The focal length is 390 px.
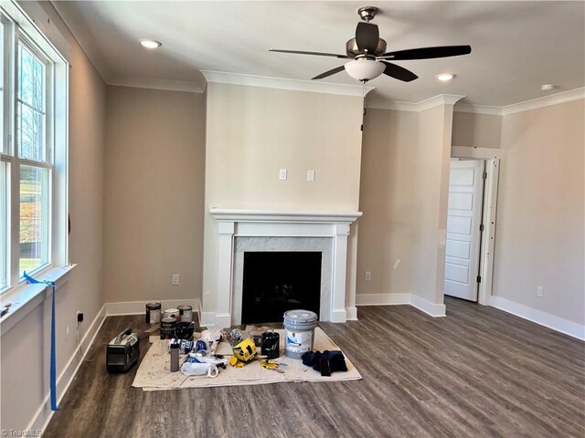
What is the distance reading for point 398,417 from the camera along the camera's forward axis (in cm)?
250

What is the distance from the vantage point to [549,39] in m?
2.81

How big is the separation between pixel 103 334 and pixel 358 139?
324 centimetres

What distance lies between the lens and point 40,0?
2145mm

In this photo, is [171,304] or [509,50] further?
[171,304]

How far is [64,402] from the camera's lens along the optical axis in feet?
8.20

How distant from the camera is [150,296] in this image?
4.37 meters

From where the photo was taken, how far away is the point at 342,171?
4270 mm

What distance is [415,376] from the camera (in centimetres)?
306

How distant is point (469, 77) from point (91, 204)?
3.70 m

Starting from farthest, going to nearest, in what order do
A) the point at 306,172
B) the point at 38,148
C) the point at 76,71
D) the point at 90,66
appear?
the point at 306,172
the point at 90,66
the point at 76,71
the point at 38,148

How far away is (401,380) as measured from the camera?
300 cm

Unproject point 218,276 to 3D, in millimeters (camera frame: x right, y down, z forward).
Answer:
(-740, 584, 3947)

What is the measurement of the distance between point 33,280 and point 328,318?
114 inches

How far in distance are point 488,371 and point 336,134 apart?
2.64m

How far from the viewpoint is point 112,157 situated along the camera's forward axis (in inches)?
163

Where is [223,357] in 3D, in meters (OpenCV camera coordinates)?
(-0.57, 1.13, 3.21)

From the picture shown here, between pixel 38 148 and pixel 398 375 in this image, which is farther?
pixel 398 375

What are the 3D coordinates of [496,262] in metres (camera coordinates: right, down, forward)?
(2.64, 0.56, 5.07)

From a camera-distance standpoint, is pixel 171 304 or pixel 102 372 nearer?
pixel 102 372

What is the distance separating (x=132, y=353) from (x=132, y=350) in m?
0.02

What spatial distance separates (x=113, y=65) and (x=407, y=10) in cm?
270

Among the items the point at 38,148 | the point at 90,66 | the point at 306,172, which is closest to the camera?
the point at 38,148
